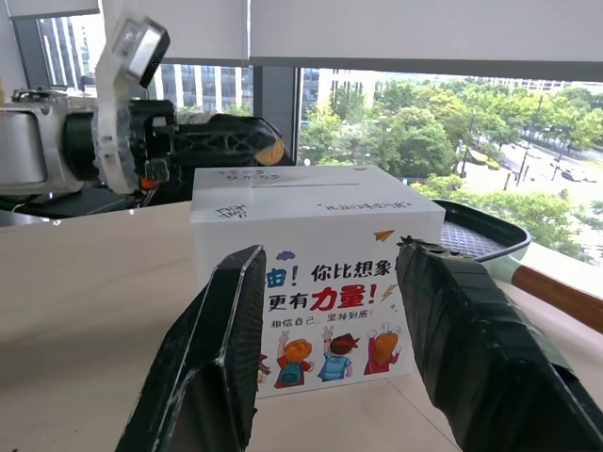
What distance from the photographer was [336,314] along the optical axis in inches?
10.08

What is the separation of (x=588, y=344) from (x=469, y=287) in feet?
1.241

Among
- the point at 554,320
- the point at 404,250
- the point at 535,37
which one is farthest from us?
the point at 535,37

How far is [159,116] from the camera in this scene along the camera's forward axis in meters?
0.248

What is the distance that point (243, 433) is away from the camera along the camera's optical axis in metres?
0.069

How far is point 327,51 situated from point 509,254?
0.644 metres

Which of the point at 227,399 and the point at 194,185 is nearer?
the point at 227,399

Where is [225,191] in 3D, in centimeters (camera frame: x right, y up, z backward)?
(-4.9, 2.4, -26.2)

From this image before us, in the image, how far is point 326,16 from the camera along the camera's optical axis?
2.740 feet

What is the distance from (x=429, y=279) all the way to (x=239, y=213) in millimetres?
165

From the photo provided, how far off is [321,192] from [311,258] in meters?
0.057

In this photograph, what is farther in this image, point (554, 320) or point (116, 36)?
point (554, 320)

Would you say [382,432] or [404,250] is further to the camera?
[382,432]

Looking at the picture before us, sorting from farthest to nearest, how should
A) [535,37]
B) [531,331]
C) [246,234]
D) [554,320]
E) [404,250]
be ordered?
[535,37] > [554,320] > [246,234] > [404,250] > [531,331]

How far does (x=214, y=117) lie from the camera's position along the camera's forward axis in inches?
10.57

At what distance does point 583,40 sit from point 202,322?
2.169 feet

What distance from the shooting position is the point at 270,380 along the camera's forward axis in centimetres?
26.4

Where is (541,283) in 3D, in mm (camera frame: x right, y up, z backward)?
(268, -63, -400)

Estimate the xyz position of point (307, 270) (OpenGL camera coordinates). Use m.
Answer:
(0.008, -0.029, -0.240)

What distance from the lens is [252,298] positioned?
84mm

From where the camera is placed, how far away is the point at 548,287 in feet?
1.294

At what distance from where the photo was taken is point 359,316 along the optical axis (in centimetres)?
26.0

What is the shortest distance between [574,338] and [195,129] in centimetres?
39.0
